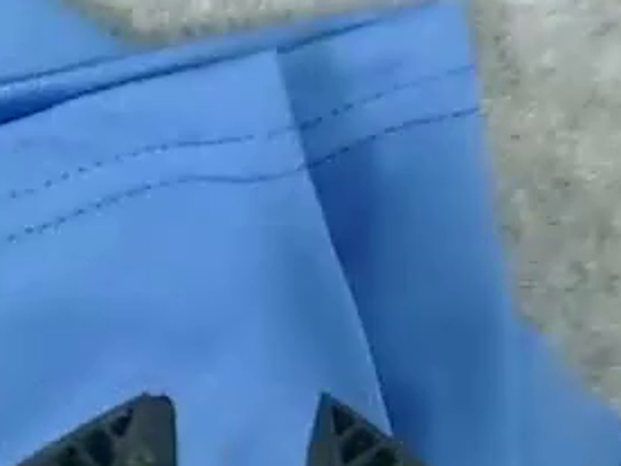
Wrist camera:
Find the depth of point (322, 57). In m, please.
roughly 0.17 m

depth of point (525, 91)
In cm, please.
roughly 18 cm

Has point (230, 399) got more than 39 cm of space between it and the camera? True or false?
false

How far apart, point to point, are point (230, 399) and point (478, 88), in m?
roughly 0.07 m

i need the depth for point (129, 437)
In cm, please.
roughly 12 cm

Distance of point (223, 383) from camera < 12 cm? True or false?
false

